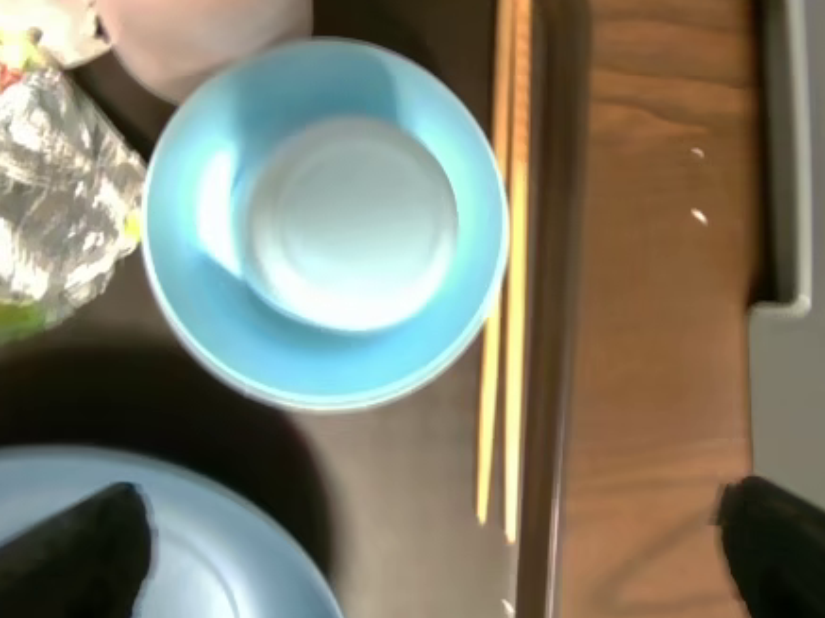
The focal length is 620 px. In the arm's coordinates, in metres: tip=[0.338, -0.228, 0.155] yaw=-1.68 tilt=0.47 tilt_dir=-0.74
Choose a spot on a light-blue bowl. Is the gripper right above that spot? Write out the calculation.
Light-blue bowl: pixel (303, 367)
Where the gripper would land: (322, 361)
Offset right in the picture ≈ -0.007 m
Offset up in the picture ≈ -0.002 m
Picture right, in the arm's axes = (cos(yaw), sin(yaw)) = (cos(-1.68), sin(-1.68)) = (-0.109, -0.994)
Picture up, in the arm's axes = (-sin(yaw), cos(yaw)) = (0.994, -0.109)
Move = offset right × picture right + offset up × picture up = -0.007 × (-0.109, -0.994) + (-0.002) × (0.994, -0.109) = (-0.001, 0.007) m
New position = tip + move = (0.338, -0.228) + (-0.001, 0.007) = (0.337, -0.221) m
Distance to move = √((-0.001)² + 0.007²) = 0.007 m
Lined up (within 0.02 m)? 0.007 < 0.02, so yes
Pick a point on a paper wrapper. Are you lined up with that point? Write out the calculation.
Paper wrapper: pixel (31, 174)
Where the gripper would land: (322, 361)
Offset right in the picture ≈ -0.097 m
Offset up in the picture ≈ 0.064 m
Picture right, in the arm's axes = (cos(yaw), sin(yaw)) = (cos(-1.68), sin(-1.68)) = (-0.109, -0.994)
Picture up, in the arm's axes = (-sin(yaw), cos(yaw)) = (0.994, -0.109)
Move = offset right × picture right + offset up × picture up = -0.097 × (-0.109, -0.994) + 0.064 × (0.994, -0.109) = (0.074, 0.089) m
New position = tip + move = (0.338, -0.228) + (0.074, 0.089) = (0.412, -0.139) m
Distance to move = √(0.074² + 0.089²) = 0.116 m
Lined up (within 0.02 m)? 0.116 ≥ 0.02, so no
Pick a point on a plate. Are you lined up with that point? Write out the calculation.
Plate: pixel (235, 584)
Where the gripper would land: (322, 361)
Offset right in the picture ≈ -0.032 m
Offset up in the picture ≈ -0.096 m
Picture right, in the arm's axes = (cos(yaw), sin(yaw)) = (cos(-1.68), sin(-1.68)) = (-0.109, -0.994)
Picture up, in the arm's axes = (-sin(yaw), cos(yaw)) = (0.994, -0.109)
Move = offset right × picture right + offset up × picture up = -0.032 × (-0.109, -0.994) + (-0.096) × (0.994, -0.109) = (-0.092, 0.042) m
New position = tip + move = (0.338, -0.228) + (-0.092, 0.042) = (0.246, -0.186) m
Distance to move = √((-0.092)² + 0.042²) = 0.101 m
Lined up (within 0.02 m)? 0.101 ≥ 0.02, so no
